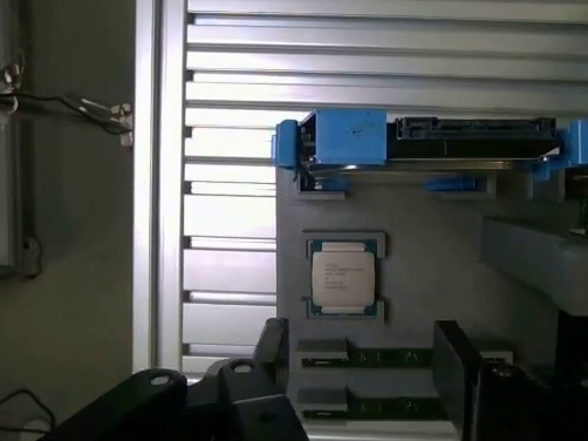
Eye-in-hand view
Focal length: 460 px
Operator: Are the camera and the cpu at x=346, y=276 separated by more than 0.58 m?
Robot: no
